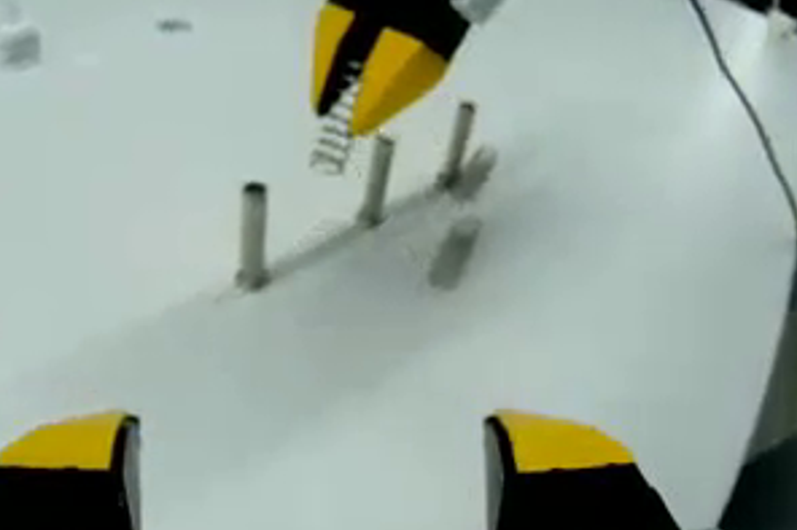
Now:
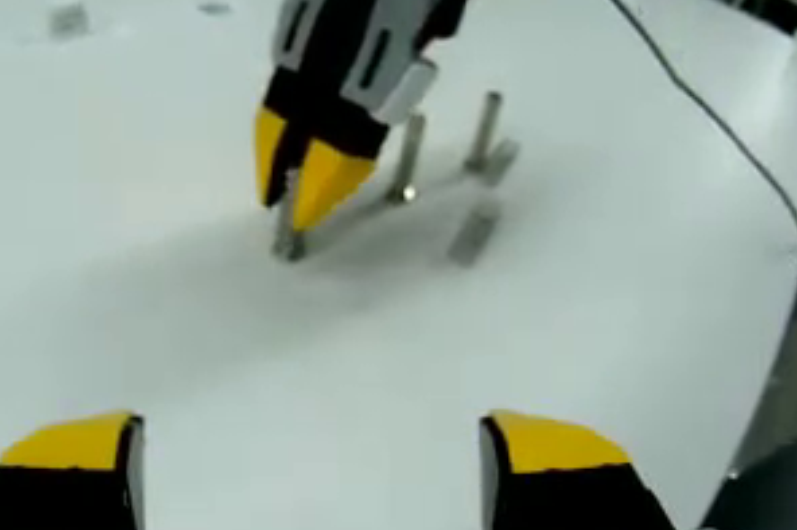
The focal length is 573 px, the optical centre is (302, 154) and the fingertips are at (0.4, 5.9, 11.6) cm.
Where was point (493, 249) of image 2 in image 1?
[477, 266]
